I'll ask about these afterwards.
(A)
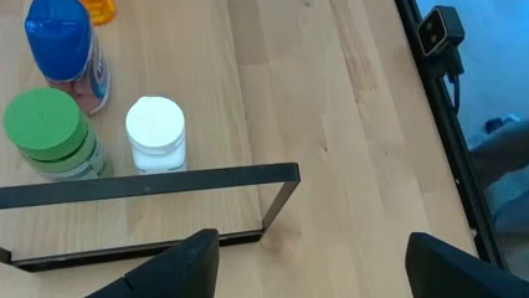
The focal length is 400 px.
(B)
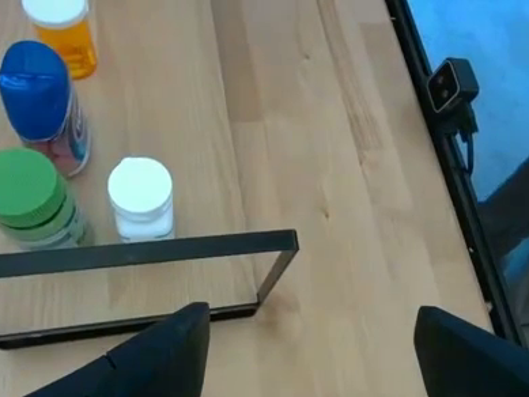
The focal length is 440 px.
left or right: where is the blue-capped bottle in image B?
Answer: left
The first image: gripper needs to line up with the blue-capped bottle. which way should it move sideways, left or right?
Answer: left
